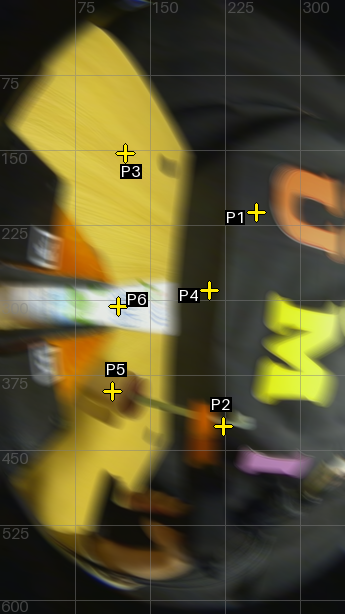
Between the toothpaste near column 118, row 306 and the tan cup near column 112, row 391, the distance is 0.161 m.
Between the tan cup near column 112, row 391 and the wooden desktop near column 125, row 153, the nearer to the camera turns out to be the tan cup.
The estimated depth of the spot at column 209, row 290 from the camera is 0.579 m.
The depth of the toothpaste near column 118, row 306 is 0.137 m.
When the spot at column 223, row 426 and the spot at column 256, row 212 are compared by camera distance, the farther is the spot at column 223, row 426.
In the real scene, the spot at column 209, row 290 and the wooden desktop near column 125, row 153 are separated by 0.428 m, point to point.
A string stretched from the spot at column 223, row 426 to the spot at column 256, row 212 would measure 0.687 m.
